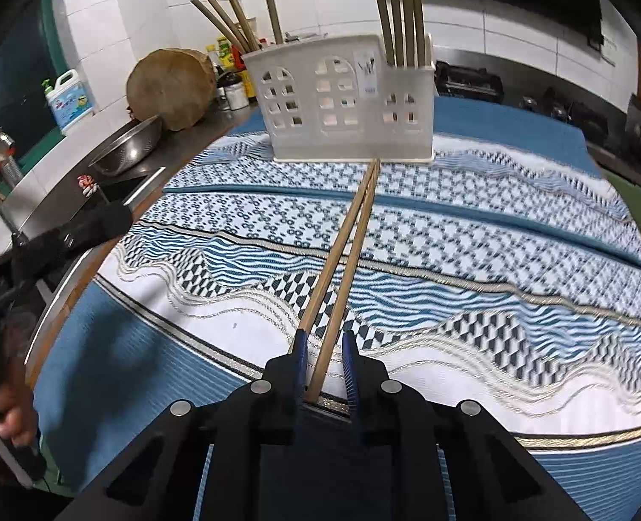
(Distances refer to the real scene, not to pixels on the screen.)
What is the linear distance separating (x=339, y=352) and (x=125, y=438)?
0.582 ft

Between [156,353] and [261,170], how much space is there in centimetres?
23.6

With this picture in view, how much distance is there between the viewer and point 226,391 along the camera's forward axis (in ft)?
0.463

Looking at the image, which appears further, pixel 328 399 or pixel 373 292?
pixel 373 292

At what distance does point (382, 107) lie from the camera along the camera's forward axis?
22.1 centimetres

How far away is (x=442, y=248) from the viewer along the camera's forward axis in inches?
7.14

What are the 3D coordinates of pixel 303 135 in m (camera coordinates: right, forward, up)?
(-0.019, 0.270, 0.140)

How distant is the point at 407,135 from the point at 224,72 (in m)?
0.695

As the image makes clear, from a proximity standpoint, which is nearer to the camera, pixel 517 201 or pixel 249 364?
pixel 249 364

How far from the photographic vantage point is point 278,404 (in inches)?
2.87

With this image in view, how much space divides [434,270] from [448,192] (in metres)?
0.093

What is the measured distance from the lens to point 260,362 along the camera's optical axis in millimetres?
151

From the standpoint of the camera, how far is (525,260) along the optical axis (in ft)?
0.521

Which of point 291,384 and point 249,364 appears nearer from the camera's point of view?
point 291,384

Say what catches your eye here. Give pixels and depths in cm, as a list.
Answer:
- blue patterned mat (493, 254): 16.6 cm
- white slotted utensil holder (345, 97): 22.2 cm
- round wooden block (172, 92): 58.1 cm
- gas stove (468, 84): 54.6 cm
- steel bowl (129, 147): 53.0 cm

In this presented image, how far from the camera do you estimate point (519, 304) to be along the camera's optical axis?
0.137 m

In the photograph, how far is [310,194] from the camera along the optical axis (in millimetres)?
254

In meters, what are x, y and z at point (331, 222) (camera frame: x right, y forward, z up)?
(0.009, 0.219, 0.032)
